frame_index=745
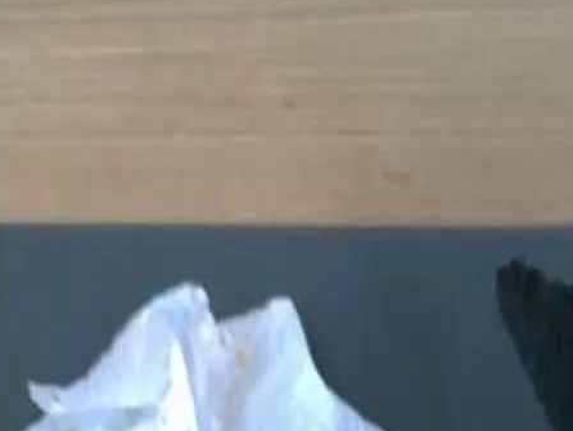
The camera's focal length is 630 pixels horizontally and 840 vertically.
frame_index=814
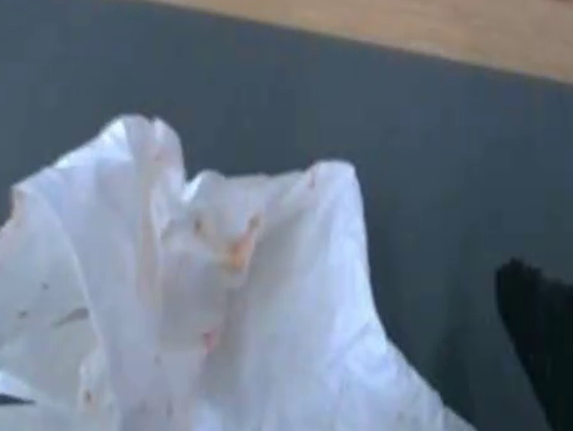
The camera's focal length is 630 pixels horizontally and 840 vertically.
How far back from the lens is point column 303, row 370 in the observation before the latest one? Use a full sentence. From where the picture was taken, point column 303, row 370 in the observation before the latest one is about 18.3 cm away.
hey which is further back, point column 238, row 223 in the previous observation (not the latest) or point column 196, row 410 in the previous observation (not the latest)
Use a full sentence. For point column 238, row 223 in the previous observation (not the latest) versus point column 196, row 410 in the previous observation (not the latest), the deeper object is point column 238, row 223 in the previous observation (not the latest).
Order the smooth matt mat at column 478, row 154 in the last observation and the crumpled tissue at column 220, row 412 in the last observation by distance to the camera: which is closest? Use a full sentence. The nearer to the camera, of the smooth matt mat at column 478, row 154 in the last observation and the crumpled tissue at column 220, row 412 in the last observation, is the crumpled tissue.
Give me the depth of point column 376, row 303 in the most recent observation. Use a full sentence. Along the camera's viewing axis, point column 376, row 303 in the most recent observation is 13.6 cm out.
